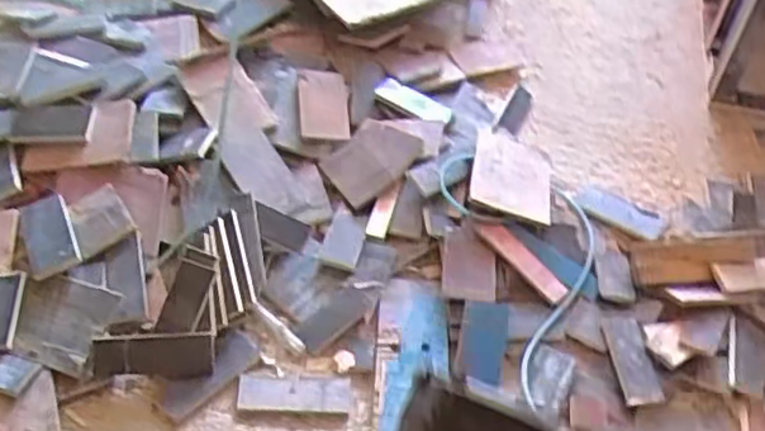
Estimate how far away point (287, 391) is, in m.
1.33
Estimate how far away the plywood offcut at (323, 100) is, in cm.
163.9
